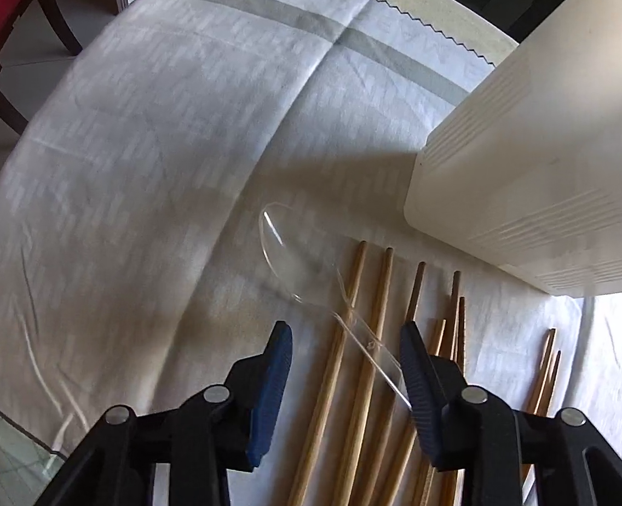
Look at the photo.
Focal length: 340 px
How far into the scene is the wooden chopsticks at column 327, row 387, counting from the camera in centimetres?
Somewhere near 14.1 centimeters.
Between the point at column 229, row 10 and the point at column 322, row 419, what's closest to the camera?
The point at column 322, row 419 is nearer.
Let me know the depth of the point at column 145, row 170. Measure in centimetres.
Depth: 14.4 centimeters.
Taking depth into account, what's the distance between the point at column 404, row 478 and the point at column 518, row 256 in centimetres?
roughly 12.7 centimeters
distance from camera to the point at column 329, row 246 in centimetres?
Somewhere near 15.6 centimeters.
